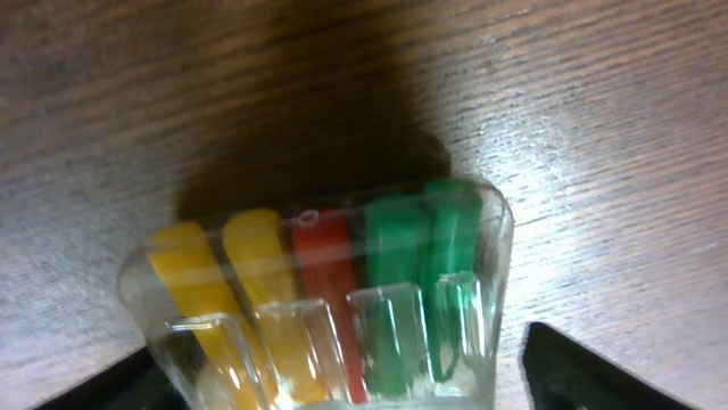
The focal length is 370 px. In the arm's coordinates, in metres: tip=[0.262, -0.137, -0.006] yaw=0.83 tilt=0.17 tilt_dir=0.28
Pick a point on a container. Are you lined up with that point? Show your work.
Container: at (320, 303)
Spot straight below the gripper: (356, 320)
Gap right in the picture ≈ -0.009 m
Gap up in the picture ≈ 0.029 m
Picture right, in the arm's axes = (cos(yaw), sin(yaw)) = (cos(0.83), sin(0.83)) = (0.675, 0.738)
Picture up, in the arm's axes = (-sin(yaw), cos(yaw)) = (-0.738, 0.675)
Move = gap right * picture right + gap up * picture up = -0.009 * (0.675, 0.738) + 0.029 * (-0.738, 0.675) = (-0.027, 0.013) m
Target = tip + move = (0.262, -0.137) + (-0.027, 0.013) = (0.235, -0.124) m
Distance to move = sqrt((-0.027)^2 + 0.013^2) = 0.030 m
Lined up (within 0.02 m)? 0.030 >= 0.02, so no
